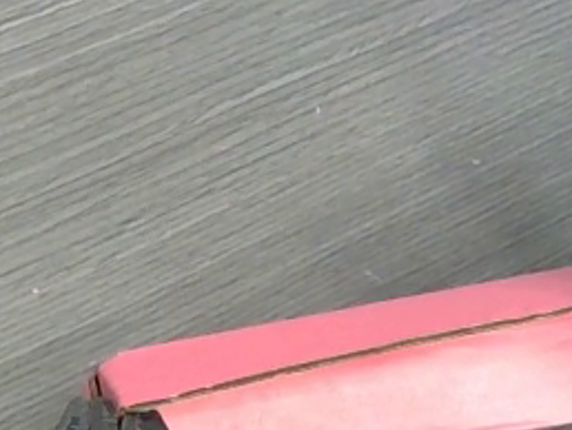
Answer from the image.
- I want to know how far the spot at pixel (x=80, y=249) is from the camera.
- 24.2 centimetres
- Is the spot at pixel (x=386, y=284) less than 40 centimetres out from the lens? Reply YES or NO.
- YES
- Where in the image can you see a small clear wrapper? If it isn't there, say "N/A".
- N/A
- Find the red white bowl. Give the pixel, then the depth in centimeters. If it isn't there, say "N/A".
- N/A
